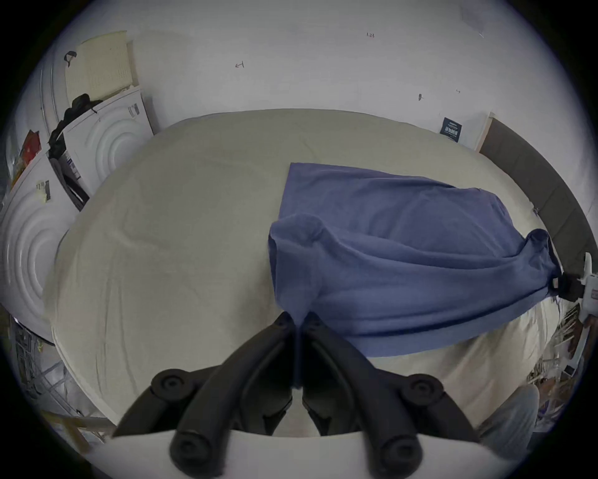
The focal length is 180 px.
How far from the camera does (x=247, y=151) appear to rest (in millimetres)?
375

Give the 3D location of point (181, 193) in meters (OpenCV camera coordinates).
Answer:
(-0.225, -0.088, 0.281)

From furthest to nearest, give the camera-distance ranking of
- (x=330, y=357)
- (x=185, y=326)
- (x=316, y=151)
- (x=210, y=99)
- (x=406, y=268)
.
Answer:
(x=210, y=99), (x=316, y=151), (x=406, y=268), (x=185, y=326), (x=330, y=357)

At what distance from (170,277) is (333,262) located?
0.667ft

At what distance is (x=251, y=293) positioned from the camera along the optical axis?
0.178m

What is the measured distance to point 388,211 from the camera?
241mm

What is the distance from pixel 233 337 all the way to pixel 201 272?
0.088m

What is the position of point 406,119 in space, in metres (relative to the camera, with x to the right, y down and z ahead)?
(0.614, -0.691, 0.734)

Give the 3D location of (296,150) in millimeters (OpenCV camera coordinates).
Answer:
(-7, -205, 371)

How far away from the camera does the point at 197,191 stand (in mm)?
284

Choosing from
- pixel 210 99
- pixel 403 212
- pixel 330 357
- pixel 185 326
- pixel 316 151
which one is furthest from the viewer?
pixel 210 99

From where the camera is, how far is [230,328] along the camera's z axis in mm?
155

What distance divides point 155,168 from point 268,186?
0.386 m

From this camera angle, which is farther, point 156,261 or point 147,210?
point 147,210

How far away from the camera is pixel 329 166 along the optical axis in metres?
0.316

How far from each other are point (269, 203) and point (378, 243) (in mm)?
164

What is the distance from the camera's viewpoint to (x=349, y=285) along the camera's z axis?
0.175 meters

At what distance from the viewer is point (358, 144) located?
411 millimetres

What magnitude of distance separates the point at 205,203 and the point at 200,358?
0.743 ft

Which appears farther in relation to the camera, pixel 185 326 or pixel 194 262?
pixel 194 262

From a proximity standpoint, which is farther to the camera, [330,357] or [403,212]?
[403,212]

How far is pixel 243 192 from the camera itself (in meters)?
0.276

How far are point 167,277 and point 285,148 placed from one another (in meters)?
0.356
